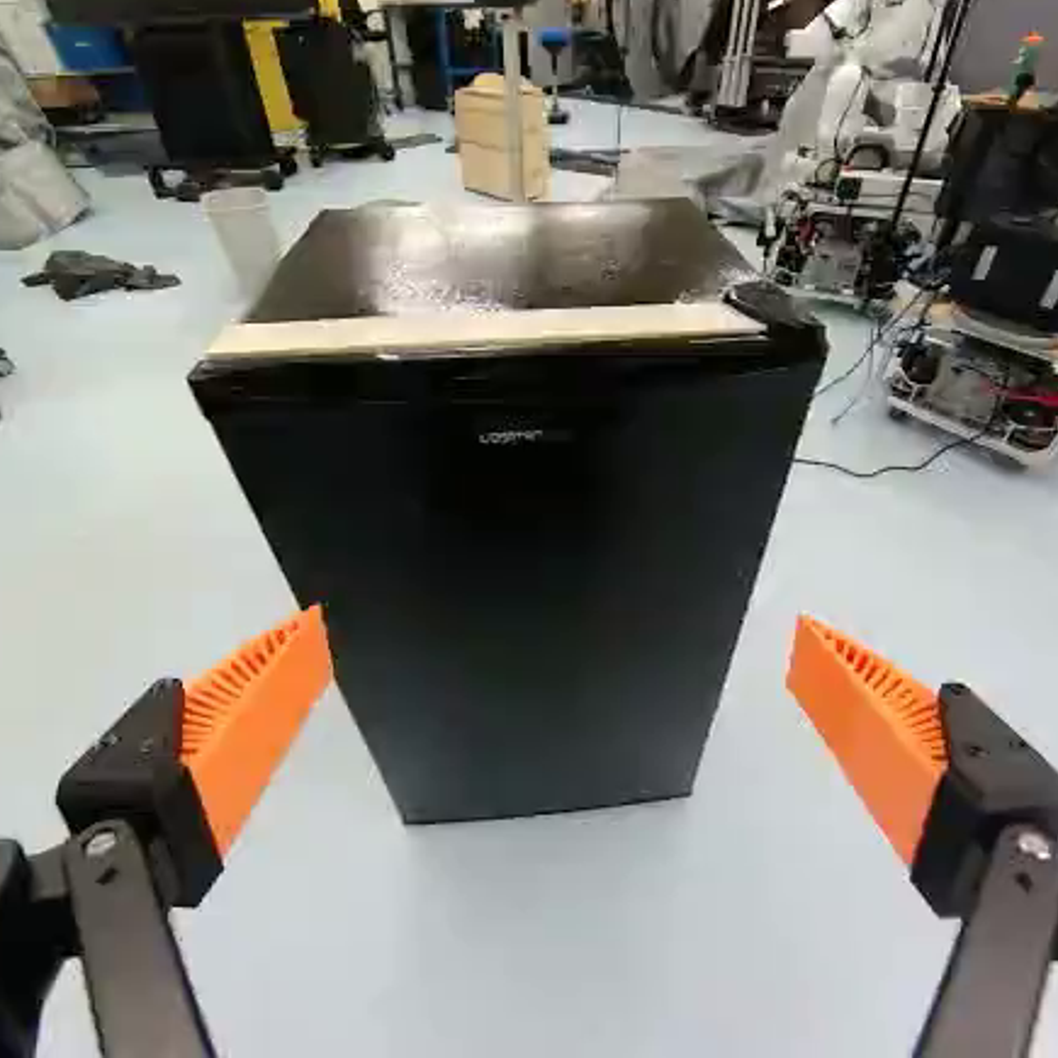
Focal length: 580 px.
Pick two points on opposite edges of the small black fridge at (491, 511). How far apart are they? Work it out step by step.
Actual size ≈ 46.8 cm
Edges: (256, 516), (776, 506)
Size in pixels = √((776 - 256)² + (516 - 506)²) = 520 px
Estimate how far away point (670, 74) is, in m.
7.08
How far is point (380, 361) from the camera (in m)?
0.44
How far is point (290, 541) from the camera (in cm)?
52.4
